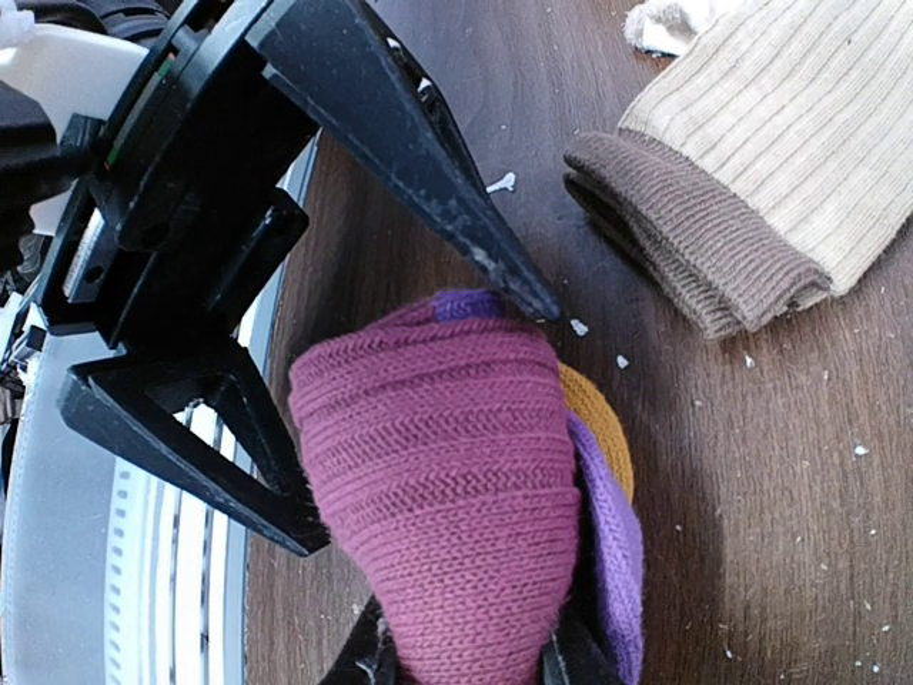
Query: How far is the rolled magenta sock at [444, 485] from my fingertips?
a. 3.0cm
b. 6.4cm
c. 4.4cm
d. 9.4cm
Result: c. 4.4cm
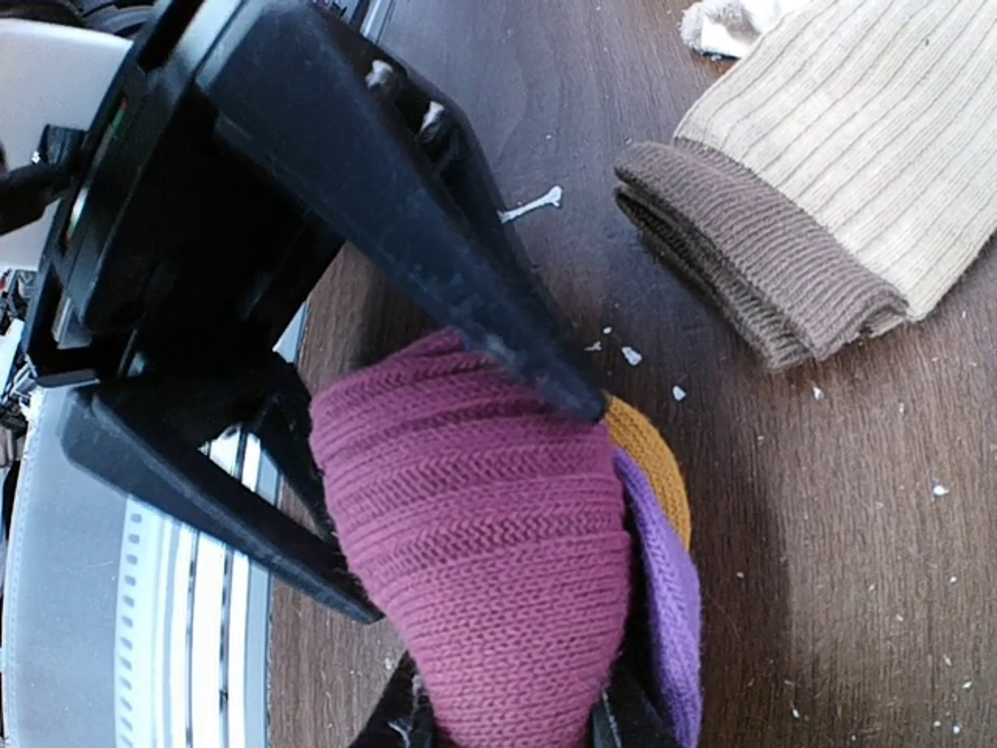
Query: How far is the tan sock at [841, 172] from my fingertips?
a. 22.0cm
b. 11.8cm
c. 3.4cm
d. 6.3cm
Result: b. 11.8cm
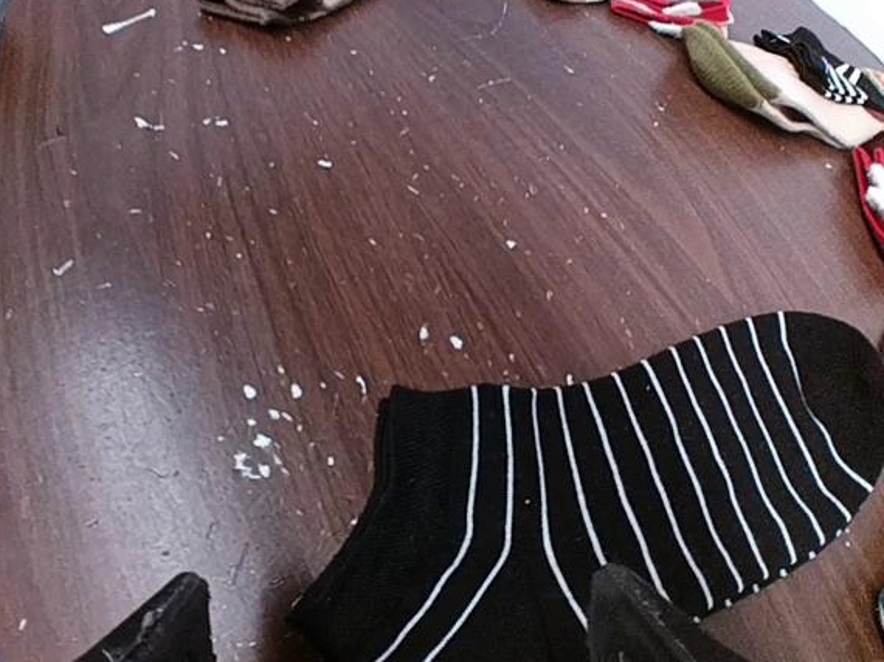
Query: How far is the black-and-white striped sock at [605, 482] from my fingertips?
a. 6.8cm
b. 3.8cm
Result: a. 6.8cm
